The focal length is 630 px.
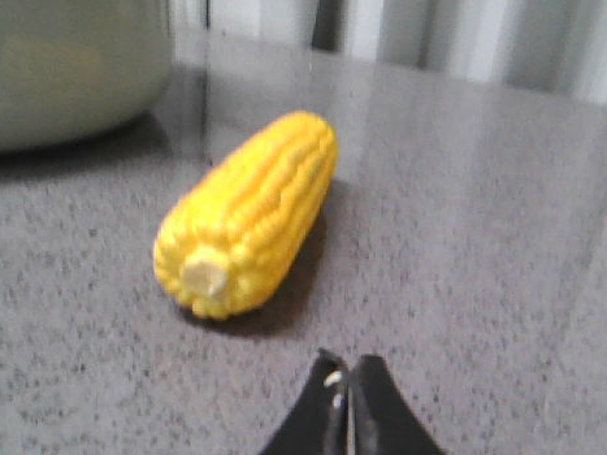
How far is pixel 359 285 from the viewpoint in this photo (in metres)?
0.283

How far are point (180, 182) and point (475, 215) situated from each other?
0.167 m

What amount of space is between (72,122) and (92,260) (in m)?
0.101

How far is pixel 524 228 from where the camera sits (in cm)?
35.4

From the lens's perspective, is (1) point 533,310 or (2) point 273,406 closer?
(2) point 273,406

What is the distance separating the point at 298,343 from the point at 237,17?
0.517m

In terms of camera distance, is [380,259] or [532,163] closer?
[380,259]

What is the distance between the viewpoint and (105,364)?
22.5cm

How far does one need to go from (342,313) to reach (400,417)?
17.3cm

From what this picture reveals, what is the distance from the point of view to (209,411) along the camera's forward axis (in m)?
0.209

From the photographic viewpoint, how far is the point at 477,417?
21.7 centimetres

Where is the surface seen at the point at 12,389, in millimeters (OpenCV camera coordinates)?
(-91, 51, 210)

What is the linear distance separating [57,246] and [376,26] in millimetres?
455

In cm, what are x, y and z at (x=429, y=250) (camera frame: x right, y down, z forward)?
(6.4, 1.2, 31.9)

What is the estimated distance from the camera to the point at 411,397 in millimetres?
223

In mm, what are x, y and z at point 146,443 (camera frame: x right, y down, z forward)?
(-47, 65, 196)

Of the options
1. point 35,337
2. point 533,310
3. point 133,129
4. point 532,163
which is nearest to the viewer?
point 35,337

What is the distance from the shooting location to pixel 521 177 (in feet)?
1.385

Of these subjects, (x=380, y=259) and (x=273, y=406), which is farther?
(x=380, y=259)

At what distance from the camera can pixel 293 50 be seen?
654 mm

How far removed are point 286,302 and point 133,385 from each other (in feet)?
0.239

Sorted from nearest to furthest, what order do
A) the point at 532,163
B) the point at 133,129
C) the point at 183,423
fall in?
1. the point at 183,423
2. the point at 133,129
3. the point at 532,163

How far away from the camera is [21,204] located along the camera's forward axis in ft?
1.035
